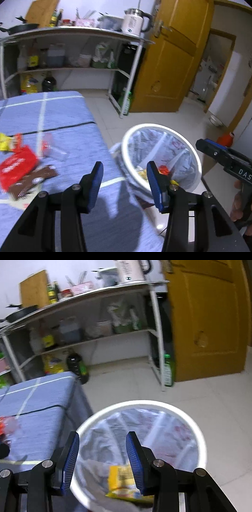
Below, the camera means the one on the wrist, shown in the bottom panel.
**Roughly how far is the bin seen at column 200, row 437 from point column 79, row 465 in the actual scene, in cm?**
21.7 cm.

**Depth to the bin seen at column 200, row 437, please. In cm, please.**
21.5 cm.

**Determine whether point column 204, row 301 or point column 73, row 370 is closer to the camera.**
Point column 204, row 301.

**Could you figure out which of point column 97, row 310 and point column 79, row 465 is farther away?**
Point column 97, row 310.

**What depth does the camera see point column 142, row 367 at, in cm?**
136.3 cm.

**quick q: point column 93, row 376 farther from cam than point column 75, row 483? Write 1 for yes and 0 for no.**
1

